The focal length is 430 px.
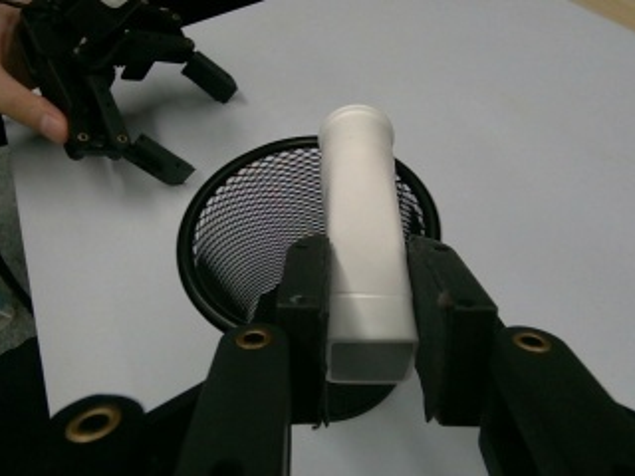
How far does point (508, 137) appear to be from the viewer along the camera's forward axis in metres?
0.304

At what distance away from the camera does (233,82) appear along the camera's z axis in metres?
0.342

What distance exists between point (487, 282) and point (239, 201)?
14.7 cm

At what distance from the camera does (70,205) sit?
302 millimetres

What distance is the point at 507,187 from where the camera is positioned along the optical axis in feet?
0.911

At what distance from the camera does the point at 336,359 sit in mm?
90

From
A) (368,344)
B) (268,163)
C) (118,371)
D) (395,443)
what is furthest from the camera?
(118,371)

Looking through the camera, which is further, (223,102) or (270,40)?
(270,40)

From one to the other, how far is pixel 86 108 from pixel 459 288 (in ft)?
0.870

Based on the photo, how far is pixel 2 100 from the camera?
0.825ft

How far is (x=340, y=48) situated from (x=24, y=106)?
9.89 inches

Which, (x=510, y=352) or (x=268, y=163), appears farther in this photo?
(x=268, y=163)

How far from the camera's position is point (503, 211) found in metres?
0.267

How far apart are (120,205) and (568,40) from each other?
38.8cm

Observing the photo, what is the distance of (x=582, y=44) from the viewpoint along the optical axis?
361mm

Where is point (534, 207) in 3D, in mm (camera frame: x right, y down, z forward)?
(136, -19, 267)

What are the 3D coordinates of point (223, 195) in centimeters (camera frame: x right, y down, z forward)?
(-3.6, -1.7, 16.8)
